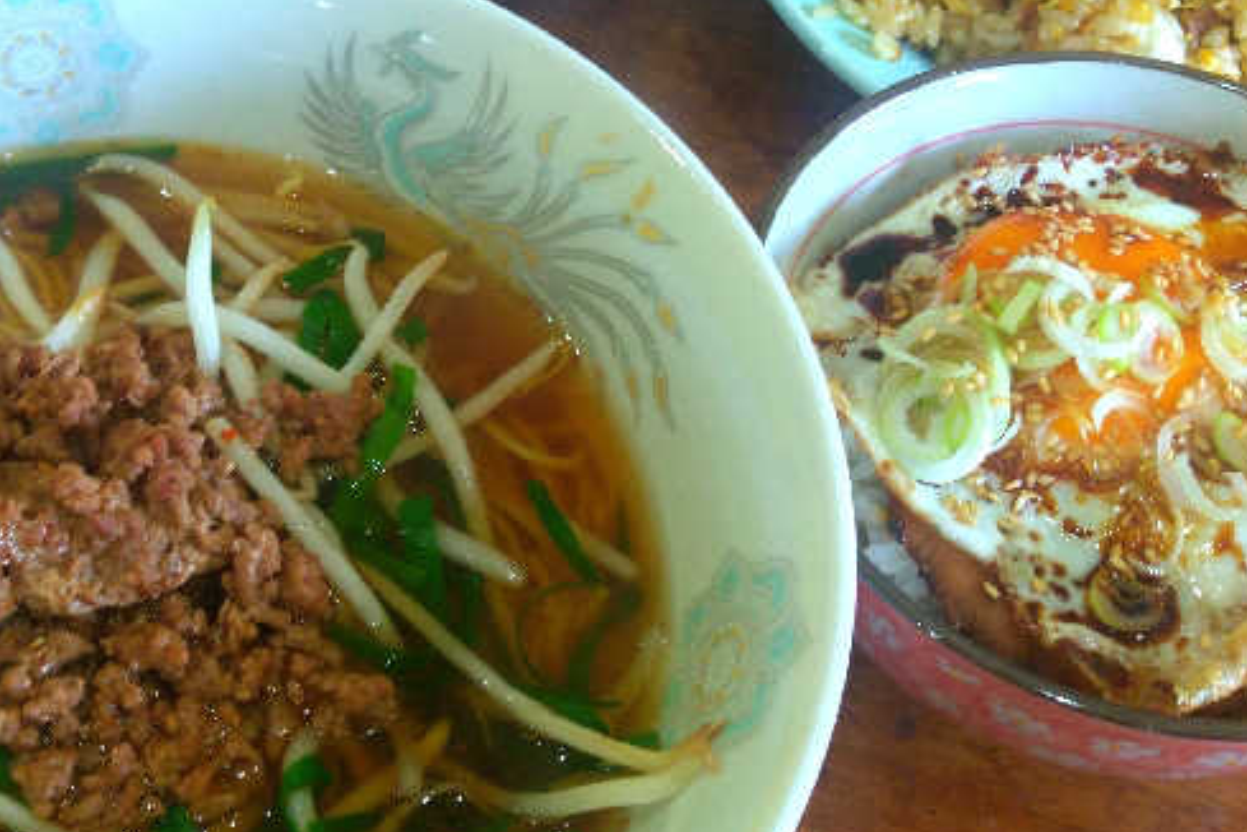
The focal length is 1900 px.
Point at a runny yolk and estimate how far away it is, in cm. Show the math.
Pixel: (1067, 243)
Endpoints: (962, 243), (1187, 251)
Span in pixels = √((1187 - 962)² + (251 - 243)²) = 225 px
Real span ≈ 4.1 cm
Depth = focal length · real span / span in pixels = 1900 · 4.1 / 225 = 34.6 cm
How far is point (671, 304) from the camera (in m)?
0.292
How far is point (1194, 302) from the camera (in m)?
0.337
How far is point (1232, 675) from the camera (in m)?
0.293
